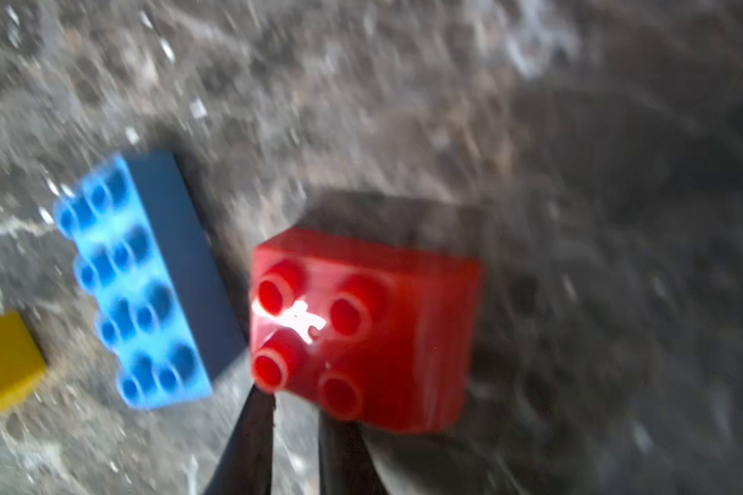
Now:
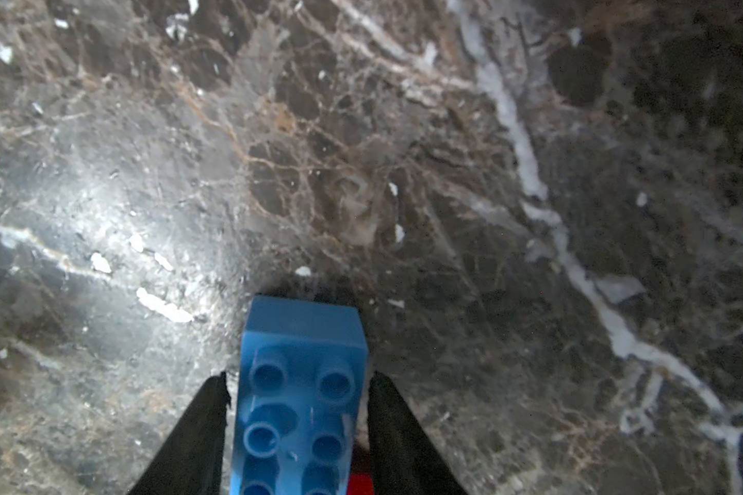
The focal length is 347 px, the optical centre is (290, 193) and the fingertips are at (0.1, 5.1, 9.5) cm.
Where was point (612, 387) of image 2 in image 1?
[463, 31]
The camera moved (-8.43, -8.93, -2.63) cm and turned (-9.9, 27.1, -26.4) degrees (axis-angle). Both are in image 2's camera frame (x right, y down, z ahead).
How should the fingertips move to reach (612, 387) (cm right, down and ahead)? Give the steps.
In image 1: (463, 31)
Lens distortion: small
Without the rotation = (463, 31) rotated by (9.9, -27.1, 26.4) degrees = (358, 39)
Shift in y = 39 − 387 = -348 px
Pixels from centre = 39 − 193 = -154 px
Depth = (focal length × move down − pixels from centre × move ahead) / shift = (347 × (-8.93) − (-154) × (-2.63)) / (-348) = (-3098.71 − 405.02) / (-348) = -3503.73 / (-348) = 10.1 cm
Right of the camera ≈ 9.4 cm
Down from the camera ≈ 5.3 cm
Offset = (right, down, depth) − fingertips = (9.4, 5.3, 10.1) − (0.1, 5.1, 9.5) = (9.3, 0.2, 0.6) cm
If I closed now, would that point be between the fingertips? no
